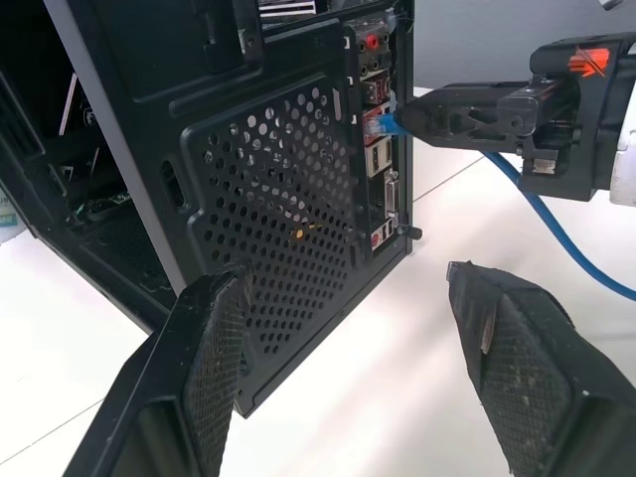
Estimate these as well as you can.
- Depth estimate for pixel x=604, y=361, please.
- 0.061 metres
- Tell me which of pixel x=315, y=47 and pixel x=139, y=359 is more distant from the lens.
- pixel x=315, y=47
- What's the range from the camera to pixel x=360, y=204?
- 0.248 metres
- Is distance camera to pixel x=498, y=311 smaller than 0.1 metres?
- yes
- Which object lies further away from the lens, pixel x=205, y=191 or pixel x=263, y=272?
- pixel x=263, y=272
